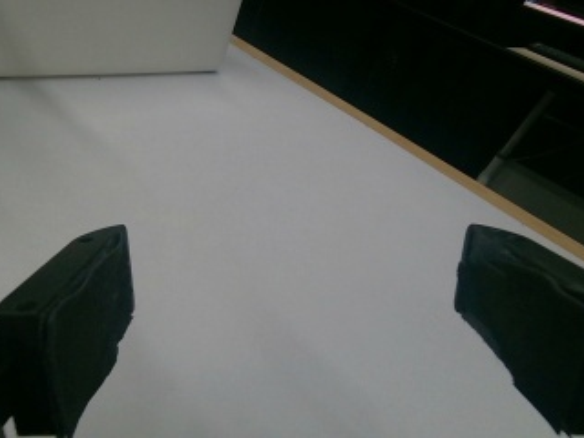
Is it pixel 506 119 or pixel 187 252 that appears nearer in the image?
pixel 187 252

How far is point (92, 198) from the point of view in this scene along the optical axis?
0.234 m

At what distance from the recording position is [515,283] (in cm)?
8.3

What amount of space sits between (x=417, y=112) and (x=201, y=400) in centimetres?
187.4

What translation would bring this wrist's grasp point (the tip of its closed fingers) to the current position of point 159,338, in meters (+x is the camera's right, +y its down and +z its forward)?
(-0.061, 0.049, 0.067)

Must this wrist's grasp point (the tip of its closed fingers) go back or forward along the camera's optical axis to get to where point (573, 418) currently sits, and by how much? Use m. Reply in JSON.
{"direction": "back", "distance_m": 0.041}

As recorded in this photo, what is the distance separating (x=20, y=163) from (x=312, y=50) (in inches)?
62.37

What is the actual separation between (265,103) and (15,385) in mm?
418

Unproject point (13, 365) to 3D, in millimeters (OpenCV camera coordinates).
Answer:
(-43, 23, 57)

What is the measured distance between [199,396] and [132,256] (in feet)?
0.283

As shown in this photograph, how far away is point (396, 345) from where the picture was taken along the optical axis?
9.02 inches

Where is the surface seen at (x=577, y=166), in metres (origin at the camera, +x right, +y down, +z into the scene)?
(1.154, -0.211, 1.705)

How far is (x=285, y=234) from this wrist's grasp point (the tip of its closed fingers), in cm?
16.0

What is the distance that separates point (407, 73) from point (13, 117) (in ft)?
5.410

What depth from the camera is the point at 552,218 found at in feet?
5.227

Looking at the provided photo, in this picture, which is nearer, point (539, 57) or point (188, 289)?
point (188, 289)

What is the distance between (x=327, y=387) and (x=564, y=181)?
6.343ft

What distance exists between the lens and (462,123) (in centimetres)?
179.7

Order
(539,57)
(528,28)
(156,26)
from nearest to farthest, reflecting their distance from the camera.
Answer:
(156,26) → (539,57) → (528,28)

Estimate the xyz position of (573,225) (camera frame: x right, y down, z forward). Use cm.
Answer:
(103.8, 2.4, 155.3)

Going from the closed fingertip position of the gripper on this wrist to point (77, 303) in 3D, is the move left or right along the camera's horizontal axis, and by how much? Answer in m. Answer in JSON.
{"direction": "left", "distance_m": 0.036}

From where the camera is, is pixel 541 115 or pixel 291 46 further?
pixel 291 46

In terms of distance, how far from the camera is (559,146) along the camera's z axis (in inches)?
66.33

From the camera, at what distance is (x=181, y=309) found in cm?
19.6

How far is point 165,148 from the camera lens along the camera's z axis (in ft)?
0.998

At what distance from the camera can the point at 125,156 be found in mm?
279

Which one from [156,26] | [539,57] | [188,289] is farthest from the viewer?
[539,57]
